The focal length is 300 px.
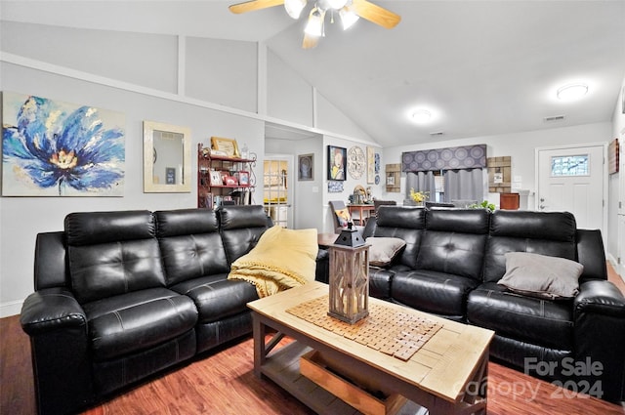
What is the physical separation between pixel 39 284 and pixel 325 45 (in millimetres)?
4548

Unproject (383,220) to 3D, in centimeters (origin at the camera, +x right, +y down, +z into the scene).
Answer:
(76, 14, 320)

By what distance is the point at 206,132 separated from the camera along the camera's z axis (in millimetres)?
4227

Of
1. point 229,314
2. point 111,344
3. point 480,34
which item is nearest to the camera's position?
point 111,344

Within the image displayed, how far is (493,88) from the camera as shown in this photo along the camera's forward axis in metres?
4.67

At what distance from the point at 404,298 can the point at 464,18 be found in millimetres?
3456

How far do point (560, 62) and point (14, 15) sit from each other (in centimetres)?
610

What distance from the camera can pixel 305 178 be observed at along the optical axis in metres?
6.53

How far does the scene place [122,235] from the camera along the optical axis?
7.37ft

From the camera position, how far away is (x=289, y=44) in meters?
4.84

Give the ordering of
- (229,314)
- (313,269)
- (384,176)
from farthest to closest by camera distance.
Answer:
(384,176) → (313,269) → (229,314)

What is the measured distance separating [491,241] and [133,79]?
4.19 meters

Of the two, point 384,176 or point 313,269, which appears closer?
point 313,269

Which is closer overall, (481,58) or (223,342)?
(223,342)

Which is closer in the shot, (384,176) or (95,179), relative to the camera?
(95,179)

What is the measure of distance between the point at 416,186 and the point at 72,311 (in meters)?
6.74

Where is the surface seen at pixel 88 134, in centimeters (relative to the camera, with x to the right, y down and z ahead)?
(-239, -78, 317)

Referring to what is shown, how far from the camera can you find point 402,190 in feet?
24.1

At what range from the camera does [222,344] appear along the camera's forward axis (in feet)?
7.27

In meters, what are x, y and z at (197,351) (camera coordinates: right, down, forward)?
(-0.78, 0.97, 2.01)

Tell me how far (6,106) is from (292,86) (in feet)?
12.6

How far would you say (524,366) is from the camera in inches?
72.3

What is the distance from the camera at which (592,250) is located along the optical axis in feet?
6.99
